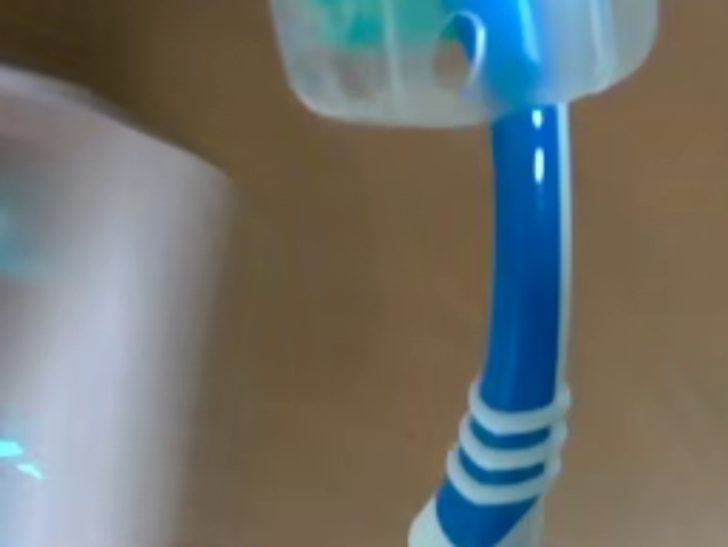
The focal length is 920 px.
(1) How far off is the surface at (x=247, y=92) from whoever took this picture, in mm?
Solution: around 258 mm
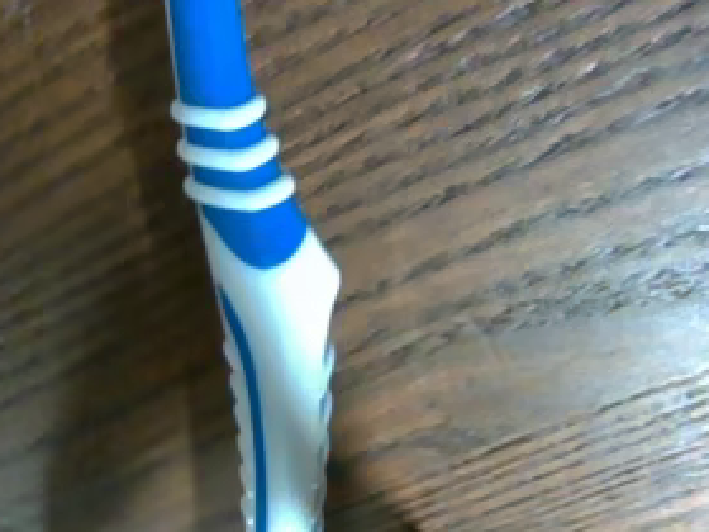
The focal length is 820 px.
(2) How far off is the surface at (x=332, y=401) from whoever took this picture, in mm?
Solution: around 90 mm
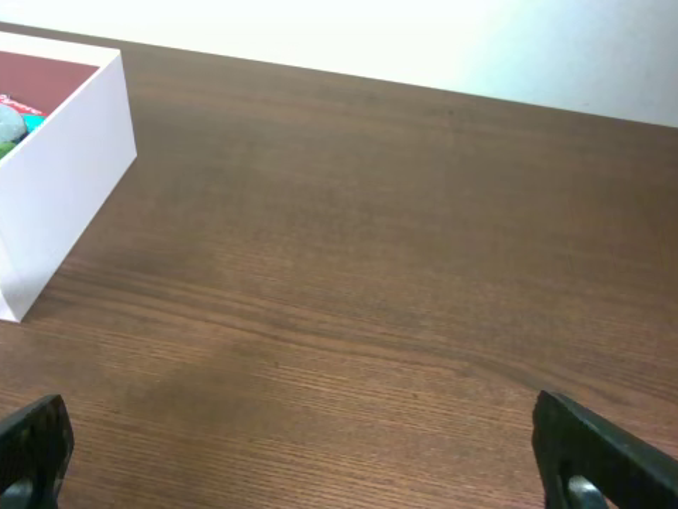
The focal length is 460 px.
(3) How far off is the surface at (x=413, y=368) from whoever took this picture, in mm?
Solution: around 281 mm
